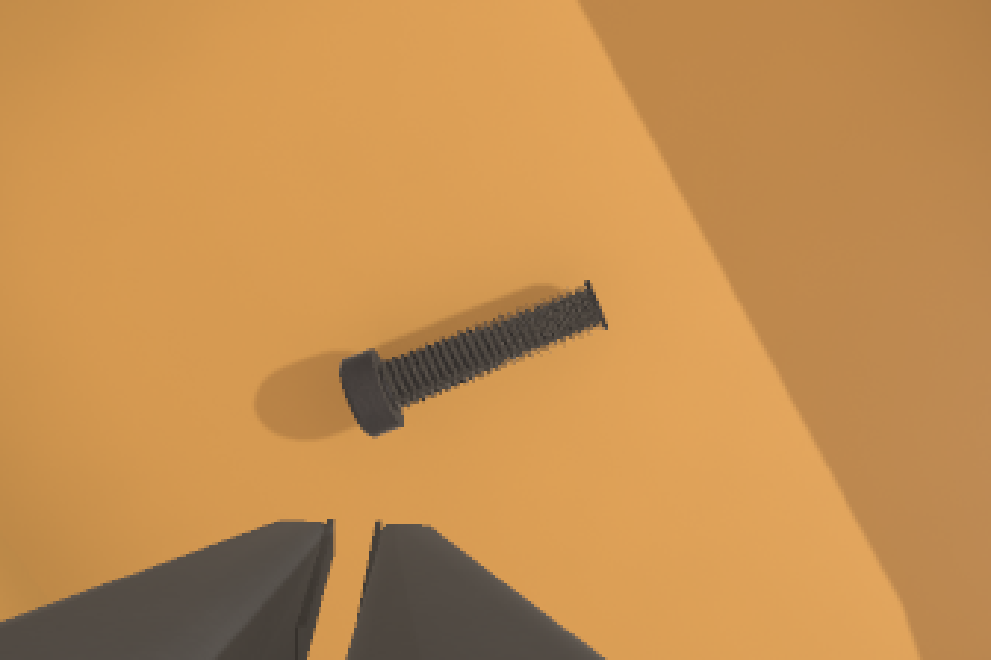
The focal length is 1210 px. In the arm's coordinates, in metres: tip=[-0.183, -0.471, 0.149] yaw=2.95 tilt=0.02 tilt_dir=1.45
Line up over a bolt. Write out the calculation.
Bolt: at (458, 357)
Spot straight below the gripper: (399, 326)
Error right in the picture ~ 0.011 m
Error up in the picture ~ -0.002 m
Picture right, in the arm's axes = (cos(yaw), sin(yaw)) = (cos(2.95), sin(2.95)) = (-0.982, 0.190)
Picture up, in the arm's axes = (-sin(yaw), cos(yaw)) = (-0.190, -0.982)
Move = error right * picture right + error up * picture up = 0.011 * (-0.982, 0.190) + (-0.002) * (-0.190, -0.982) = (-0.010, 0.004) m
Target = tip + move = (-0.183, -0.471) + (-0.010, 0.004) = (-0.193, -0.467) m
Length of the move = sqrt((-0.010)**2 + 0.004**2) = 0.011 m
Lined up before moving (within 0.02 m)? 0.011 < 0.02, so yes
